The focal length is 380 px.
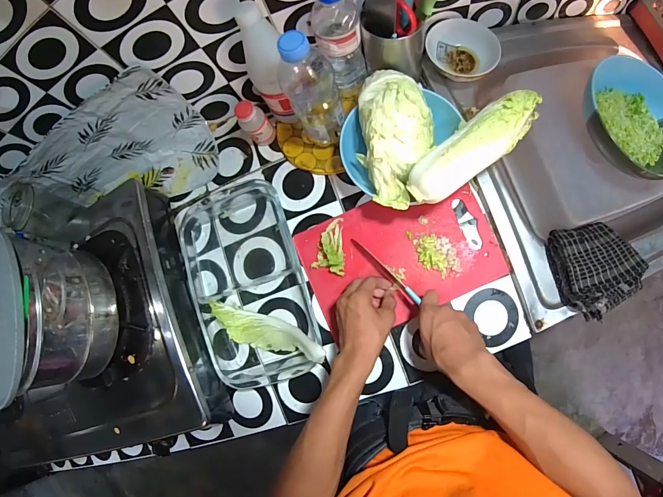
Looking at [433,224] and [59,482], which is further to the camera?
[59,482]

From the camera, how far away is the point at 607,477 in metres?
0.229

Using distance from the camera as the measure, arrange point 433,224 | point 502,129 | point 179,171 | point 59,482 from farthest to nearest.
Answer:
point 59,482 > point 179,171 > point 433,224 > point 502,129

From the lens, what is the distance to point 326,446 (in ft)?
1.262

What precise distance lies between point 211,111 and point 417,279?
42.5 centimetres

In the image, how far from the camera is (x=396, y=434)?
1.235ft

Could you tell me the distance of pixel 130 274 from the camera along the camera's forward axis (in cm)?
48.1

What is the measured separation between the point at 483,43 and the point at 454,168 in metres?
0.269

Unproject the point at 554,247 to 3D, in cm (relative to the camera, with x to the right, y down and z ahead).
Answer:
(32.4, -0.6, 48.4)

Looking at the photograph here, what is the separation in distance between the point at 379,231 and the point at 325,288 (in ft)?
0.375

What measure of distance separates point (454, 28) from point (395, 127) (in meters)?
0.242

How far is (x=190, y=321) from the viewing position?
533mm

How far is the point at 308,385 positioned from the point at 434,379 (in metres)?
0.187

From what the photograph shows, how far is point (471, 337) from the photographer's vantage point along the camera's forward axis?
41.0 cm

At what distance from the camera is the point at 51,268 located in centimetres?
33.1

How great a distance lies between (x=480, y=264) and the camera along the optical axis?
0.519m

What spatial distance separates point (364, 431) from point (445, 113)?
1.490 ft

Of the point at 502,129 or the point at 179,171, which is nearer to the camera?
the point at 502,129

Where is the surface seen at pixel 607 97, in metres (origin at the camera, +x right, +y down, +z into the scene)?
(0.414, -0.246, 0.433)

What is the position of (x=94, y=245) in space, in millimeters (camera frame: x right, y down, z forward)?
(-380, -11, 517)

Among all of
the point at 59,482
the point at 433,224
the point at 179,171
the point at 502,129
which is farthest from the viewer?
the point at 59,482

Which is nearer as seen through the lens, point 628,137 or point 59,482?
point 628,137

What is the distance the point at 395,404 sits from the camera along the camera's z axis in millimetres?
421
